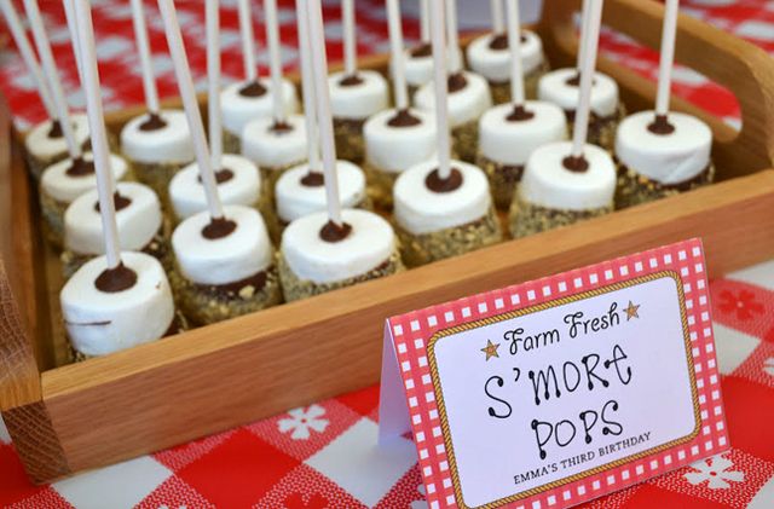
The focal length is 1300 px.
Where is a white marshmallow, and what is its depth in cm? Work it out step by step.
Pixel: (340, 253)
Edge pixels: (283, 254), (394, 238)
Apparent span = √((394 - 283)² + (254 - 238)²) = 112 px
Actual span ≈ 2.8 cm
Distance = focal length · actual span / apparent span = 1300 · 2.8 / 112 = 32.5 cm
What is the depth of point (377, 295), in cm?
31.4
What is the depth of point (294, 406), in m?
0.326
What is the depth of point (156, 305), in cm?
31.8
